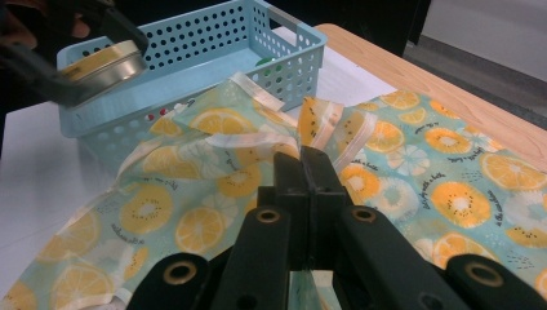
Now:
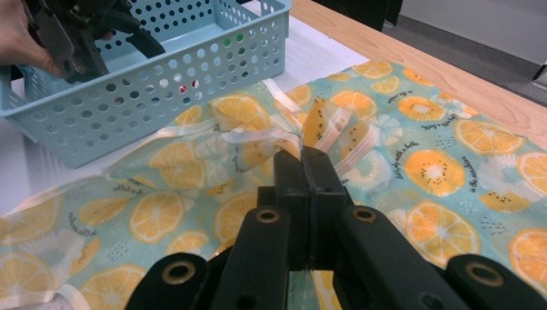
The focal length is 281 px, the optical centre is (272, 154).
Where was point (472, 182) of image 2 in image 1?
[498, 216]
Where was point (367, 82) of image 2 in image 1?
[394, 112]
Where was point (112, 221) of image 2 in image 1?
[159, 233]
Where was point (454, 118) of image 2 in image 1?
[480, 151]
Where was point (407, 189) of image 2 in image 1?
[433, 219]
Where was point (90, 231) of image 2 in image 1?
[138, 240]
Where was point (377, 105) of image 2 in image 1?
[404, 135]
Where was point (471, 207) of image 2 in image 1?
[497, 240]
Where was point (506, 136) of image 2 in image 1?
[532, 172]
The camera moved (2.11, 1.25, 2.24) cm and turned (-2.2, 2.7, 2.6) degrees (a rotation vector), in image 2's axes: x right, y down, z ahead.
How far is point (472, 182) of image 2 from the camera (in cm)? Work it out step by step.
In image 1: (498, 216)
Lens distortion: small
With the camera's turn undone = (498, 216) rotated by (2.2, -2.7, -2.6) degrees = (478, 193)
Shift in y = 193 - 182 = 11 px
Pixels from centre = 193 - 154 = 39 px
Depth = (focal length · move down - pixels from centre · move ahead) / shift = (281 · 1.25 - 39 · 2.24) / 11 = (351.25 - 87.36) / 11 = 263.89 / 11 = 24.0 cm
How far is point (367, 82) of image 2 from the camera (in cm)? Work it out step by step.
In image 1: (394, 112)
Lens distortion: small
With the camera's turn undone = (394, 112) rotated by (2.2, -2.7, -2.6) degrees = (377, 97)
Shift in y = 97 - 82 = 15 px
Pixels from centre = 97 - 154 = -57 px
Depth = (focal length · move down - pixels from centre · move ahead) / shift = (281 · 1.25 - (-57) · 2.24) / 15 = (351.25 - (-127.68)) / 15 = 478.93 / 15 = 31.9 cm
